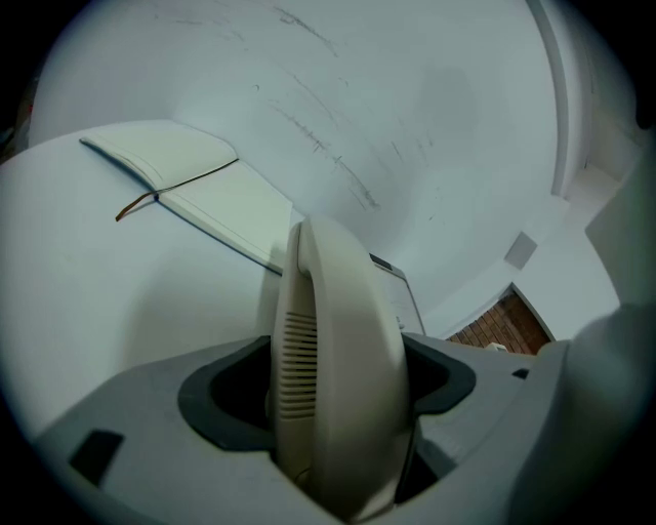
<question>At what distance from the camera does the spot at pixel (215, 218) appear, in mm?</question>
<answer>133 millimetres or so.</answer>
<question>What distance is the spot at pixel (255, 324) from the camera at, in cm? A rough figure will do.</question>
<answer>Its depth is about 11 centimetres.</answer>
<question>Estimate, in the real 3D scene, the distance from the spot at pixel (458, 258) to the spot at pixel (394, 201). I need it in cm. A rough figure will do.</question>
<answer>Just about 51 centimetres.</answer>
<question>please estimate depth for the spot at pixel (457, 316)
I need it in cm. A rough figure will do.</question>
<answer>Looks like 94 centimetres.</answer>
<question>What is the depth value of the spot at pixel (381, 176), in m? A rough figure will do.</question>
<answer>Somewhere near 0.33 metres.</answer>
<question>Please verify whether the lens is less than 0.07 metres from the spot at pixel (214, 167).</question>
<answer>No.</answer>
